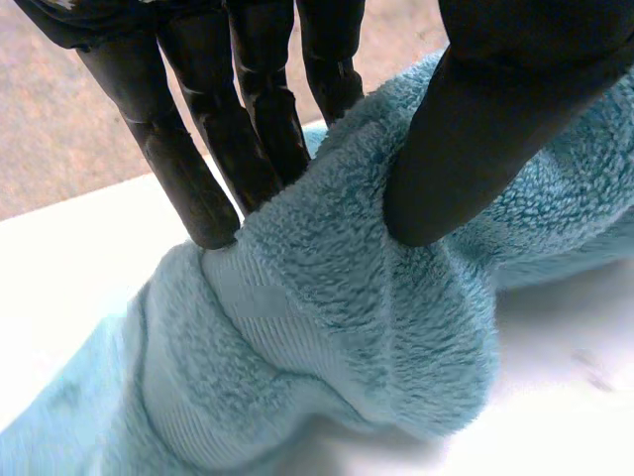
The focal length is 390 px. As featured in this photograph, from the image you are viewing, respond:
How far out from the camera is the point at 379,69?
799 millimetres

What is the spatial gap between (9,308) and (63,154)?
0.351 meters

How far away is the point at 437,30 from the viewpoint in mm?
821

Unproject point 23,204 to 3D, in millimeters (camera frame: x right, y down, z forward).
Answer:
(-481, -60, 629)

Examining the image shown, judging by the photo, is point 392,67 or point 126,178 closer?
point 126,178

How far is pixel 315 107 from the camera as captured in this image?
773 millimetres

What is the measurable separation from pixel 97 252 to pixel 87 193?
0.887 feet

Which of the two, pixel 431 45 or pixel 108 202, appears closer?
pixel 108 202

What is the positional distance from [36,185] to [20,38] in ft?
0.711

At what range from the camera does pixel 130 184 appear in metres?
0.649

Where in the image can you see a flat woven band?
(268, 328)

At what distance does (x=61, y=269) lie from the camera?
42.4 cm

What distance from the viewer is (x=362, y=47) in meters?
0.765

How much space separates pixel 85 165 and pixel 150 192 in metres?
0.153

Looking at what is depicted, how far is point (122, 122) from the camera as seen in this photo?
0.644 meters

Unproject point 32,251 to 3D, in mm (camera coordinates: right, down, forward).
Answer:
(-360, 13, 485)

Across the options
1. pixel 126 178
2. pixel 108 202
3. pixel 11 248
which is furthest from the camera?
pixel 126 178

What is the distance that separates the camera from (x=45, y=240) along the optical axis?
507 mm
